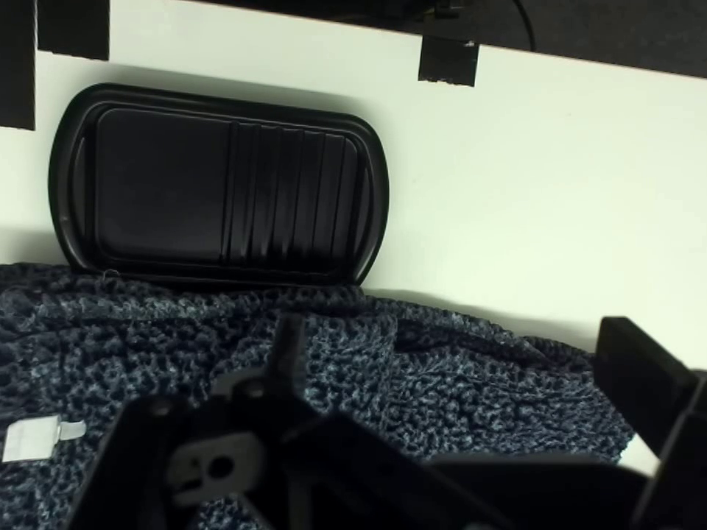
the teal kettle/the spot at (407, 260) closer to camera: not visible
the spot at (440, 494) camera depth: 0.075 m
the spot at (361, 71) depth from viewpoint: 0.443 m
